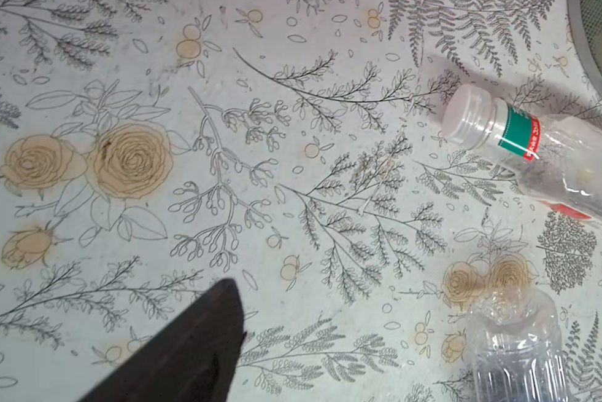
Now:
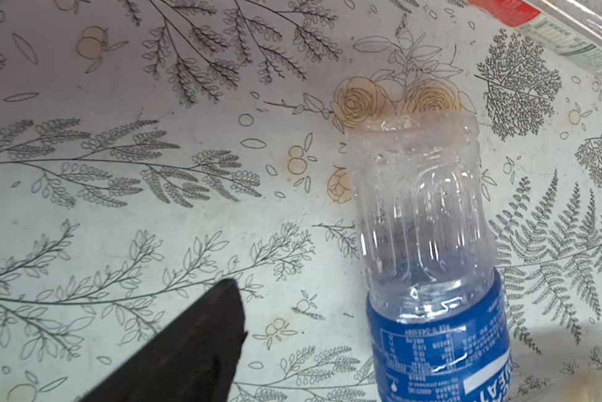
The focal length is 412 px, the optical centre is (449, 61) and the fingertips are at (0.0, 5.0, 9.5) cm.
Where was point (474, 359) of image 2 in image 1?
out of view
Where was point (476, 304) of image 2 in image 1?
out of view
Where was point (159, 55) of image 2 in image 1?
[331, 269]
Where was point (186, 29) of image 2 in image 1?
[347, 247]
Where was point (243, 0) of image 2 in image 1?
[382, 218]
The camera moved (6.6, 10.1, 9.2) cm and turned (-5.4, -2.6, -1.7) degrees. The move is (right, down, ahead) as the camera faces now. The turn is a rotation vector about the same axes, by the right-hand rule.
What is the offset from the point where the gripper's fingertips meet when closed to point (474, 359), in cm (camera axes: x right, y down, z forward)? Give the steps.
Same point in image 1: out of view, so can't triangulate
Depth by eye ≈ 16.8 cm
Right of the camera ≈ 1.0 cm
Down from the camera ≈ 11.3 cm
Offset = (right, down, depth) - fingertips = (1.0, 11.3, 16.8) - (0.0, 5.0, 9.5) = (1.0, 6.3, 7.3) cm
Between the fingers? no
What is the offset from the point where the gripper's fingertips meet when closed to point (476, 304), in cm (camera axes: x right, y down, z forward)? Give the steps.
Same point in image 1: out of view, so can't triangulate
Depth by eye ≈ 17.3 cm
Right of the camera ≈ 1.2 cm
Down from the camera ≈ 9.5 cm
Offset = (right, down, depth) - fingertips = (1.2, 9.5, 17.3) - (0.0, 5.0, 9.5) = (1.2, 4.5, 7.8) cm
Between the fingers? no
